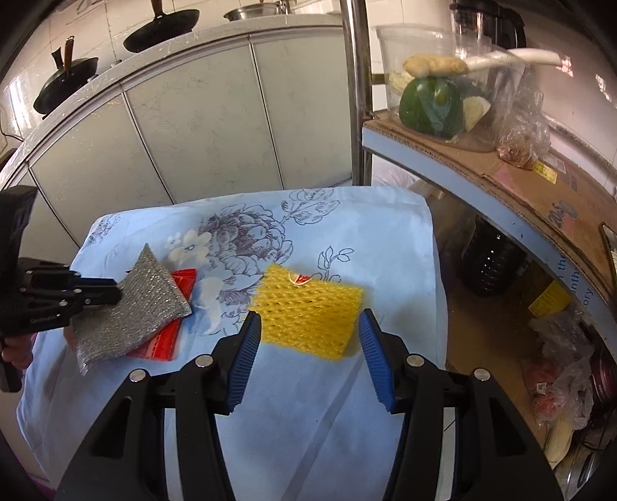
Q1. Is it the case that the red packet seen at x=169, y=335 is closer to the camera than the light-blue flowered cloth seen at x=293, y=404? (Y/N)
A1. N.

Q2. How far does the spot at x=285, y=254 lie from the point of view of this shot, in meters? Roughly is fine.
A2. Approx. 0.21 meters.

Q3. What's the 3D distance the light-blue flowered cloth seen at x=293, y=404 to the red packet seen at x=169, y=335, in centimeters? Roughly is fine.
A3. Approx. 12 centimeters.

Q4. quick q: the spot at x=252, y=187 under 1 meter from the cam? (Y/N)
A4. Y.

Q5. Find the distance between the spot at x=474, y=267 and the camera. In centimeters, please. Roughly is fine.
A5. Approx. 50 centimeters.

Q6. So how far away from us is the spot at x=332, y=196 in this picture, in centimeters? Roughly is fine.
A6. Approx. 22 centimeters.

